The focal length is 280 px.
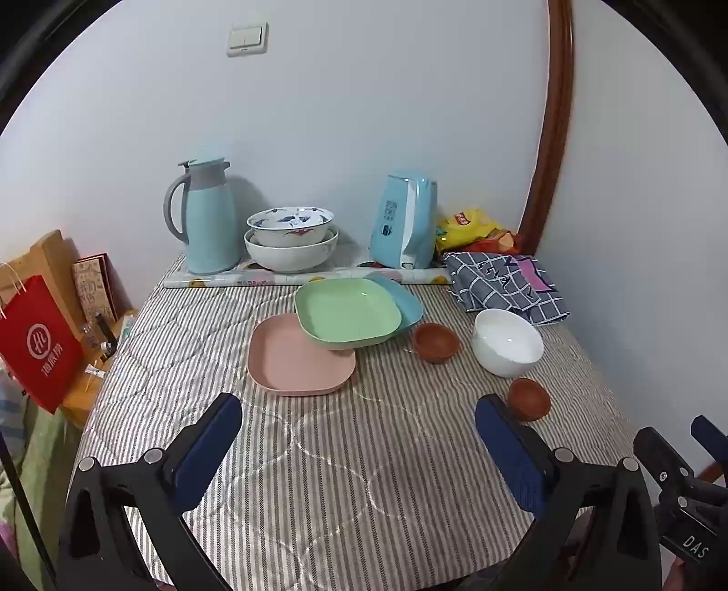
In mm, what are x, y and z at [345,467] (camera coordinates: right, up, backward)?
(-15, -165, -275)

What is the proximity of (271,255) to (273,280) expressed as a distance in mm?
50

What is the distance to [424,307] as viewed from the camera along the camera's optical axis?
51.4 centimetres

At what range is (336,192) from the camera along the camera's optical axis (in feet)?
2.03

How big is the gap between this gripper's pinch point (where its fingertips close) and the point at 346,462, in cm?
19.7

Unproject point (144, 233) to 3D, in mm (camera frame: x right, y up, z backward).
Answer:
(-580, 224, -567)

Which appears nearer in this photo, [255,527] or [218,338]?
[255,527]

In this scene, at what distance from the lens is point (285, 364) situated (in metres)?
0.38

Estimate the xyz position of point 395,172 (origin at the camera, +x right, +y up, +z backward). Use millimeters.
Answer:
(75, 304, -533)

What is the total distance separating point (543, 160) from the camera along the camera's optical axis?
58.5 centimetres

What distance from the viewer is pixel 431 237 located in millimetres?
581

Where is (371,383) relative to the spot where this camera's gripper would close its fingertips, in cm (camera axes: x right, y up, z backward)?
(1.6, -5.5, -24.0)

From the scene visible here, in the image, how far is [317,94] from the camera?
46.7 centimetres

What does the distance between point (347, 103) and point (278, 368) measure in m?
0.56

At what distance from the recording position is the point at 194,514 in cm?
20.1

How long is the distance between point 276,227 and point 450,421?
21.02 inches

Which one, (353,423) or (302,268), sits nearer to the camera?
(353,423)

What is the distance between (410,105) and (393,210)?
28.1 centimetres

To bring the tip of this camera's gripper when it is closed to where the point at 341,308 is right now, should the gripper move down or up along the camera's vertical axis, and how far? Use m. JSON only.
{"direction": "up", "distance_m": 0.046}

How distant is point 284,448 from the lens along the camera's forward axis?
0.28 meters

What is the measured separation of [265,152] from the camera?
1.743 feet

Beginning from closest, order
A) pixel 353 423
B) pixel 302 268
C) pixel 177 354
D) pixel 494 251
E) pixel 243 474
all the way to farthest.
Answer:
pixel 243 474 < pixel 353 423 < pixel 177 354 < pixel 302 268 < pixel 494 251

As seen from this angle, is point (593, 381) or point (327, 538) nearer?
point (327, 538)

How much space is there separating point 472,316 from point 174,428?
52.8cm

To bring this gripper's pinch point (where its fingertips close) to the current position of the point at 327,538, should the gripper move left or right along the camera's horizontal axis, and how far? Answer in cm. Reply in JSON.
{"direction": "left", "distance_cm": 3.1}

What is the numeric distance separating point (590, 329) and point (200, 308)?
89.2cm

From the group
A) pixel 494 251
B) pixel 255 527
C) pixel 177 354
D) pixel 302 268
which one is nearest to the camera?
pixel 255 527
